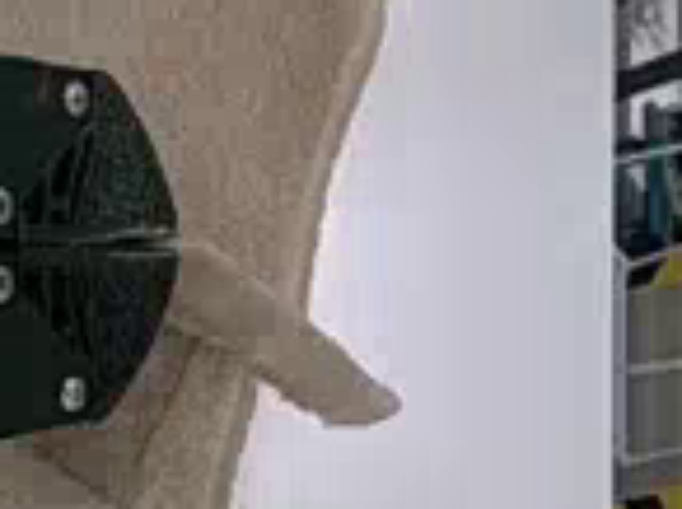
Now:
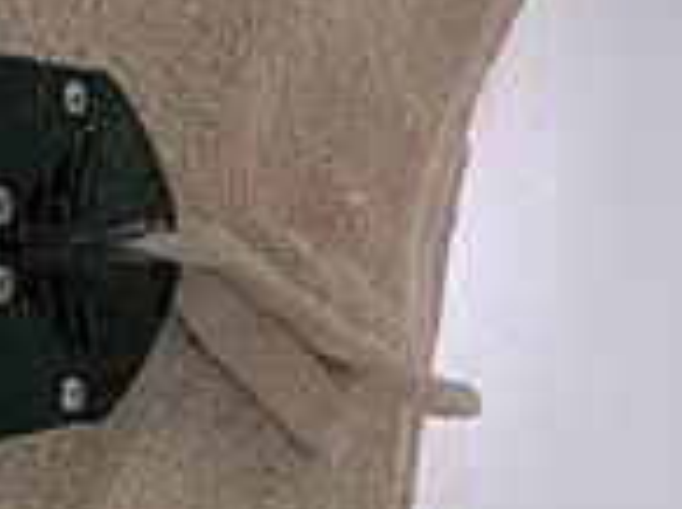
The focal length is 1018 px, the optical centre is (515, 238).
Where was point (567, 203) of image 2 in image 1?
[396, 310]
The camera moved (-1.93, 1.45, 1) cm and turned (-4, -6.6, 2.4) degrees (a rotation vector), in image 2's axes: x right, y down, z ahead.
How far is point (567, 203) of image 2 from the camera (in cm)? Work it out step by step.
Same point in image 1: (396, 310)
Lens distortion: small
Without the rotation = (396, 310) rotated by (4, 6.6, -2.4) degrees = (516, 241)
Parallax in x = 516 - 567 = -51 px
Pixels from centre = 516 - 515 = 1 px
Depth = (focal length * move right - pixels from centre * move ahead) / parallax = (1018 * (-1.93) - 1 * 1) / (-51) = (-1964.74 - 1) / (-51) = -1965.74 / (-51) = 38.5 cm
